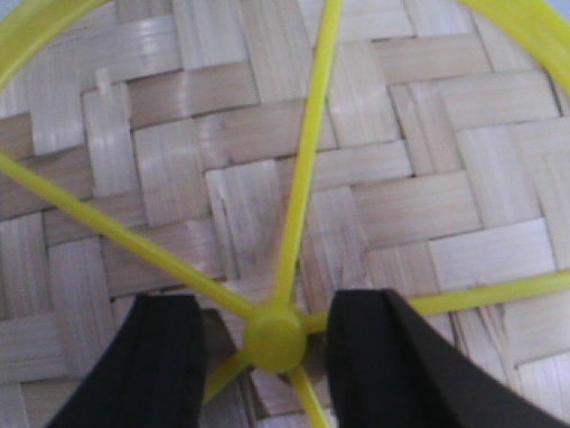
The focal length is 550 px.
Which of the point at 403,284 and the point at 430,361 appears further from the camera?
the point at 403,284

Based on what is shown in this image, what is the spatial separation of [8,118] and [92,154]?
28 mm

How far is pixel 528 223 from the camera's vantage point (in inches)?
5.71

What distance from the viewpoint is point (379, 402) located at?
0.284ft

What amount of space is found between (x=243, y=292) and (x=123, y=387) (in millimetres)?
51

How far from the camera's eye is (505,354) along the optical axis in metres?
0.143

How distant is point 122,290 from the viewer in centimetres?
13.7

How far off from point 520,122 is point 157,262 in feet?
0.330

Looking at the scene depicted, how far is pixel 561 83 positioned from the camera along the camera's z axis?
15.3 centimetres

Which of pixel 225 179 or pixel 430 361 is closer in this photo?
pixel 430 361

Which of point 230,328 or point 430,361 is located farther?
point 230,328

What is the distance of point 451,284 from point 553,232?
32 mm

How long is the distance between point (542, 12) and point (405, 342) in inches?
4.27

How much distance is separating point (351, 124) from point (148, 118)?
0.052m

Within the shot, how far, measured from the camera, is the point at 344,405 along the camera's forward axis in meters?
0.101

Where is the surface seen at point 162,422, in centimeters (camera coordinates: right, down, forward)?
(-1.7, 2.9, 7.8)

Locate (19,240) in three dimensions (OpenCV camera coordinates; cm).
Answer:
(-7.0, 0.7, 14.3)

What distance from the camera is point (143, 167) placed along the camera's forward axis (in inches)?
5.46

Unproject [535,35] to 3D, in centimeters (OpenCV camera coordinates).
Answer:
(6.8, -4.9, 15.3)

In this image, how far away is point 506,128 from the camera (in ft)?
0.483

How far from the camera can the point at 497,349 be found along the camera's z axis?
14.2 cm
